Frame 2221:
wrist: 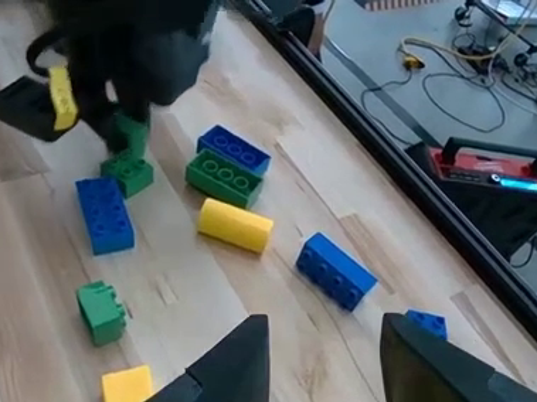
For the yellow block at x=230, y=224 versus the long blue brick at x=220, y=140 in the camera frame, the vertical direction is down.
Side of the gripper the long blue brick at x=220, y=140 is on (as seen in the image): left
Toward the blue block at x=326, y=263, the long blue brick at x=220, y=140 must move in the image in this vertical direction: down.
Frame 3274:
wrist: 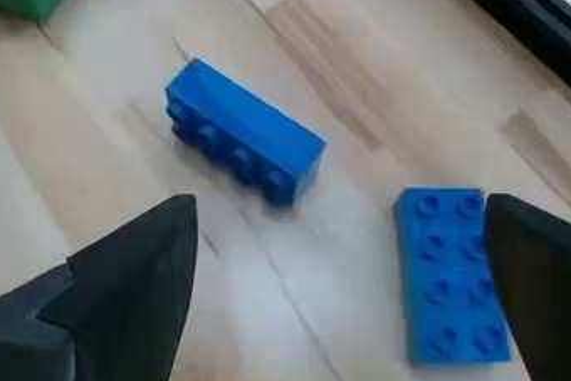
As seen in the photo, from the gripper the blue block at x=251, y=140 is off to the left.
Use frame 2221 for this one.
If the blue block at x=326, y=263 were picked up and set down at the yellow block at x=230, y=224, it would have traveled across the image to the left.
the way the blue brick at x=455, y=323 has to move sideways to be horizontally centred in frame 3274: left.
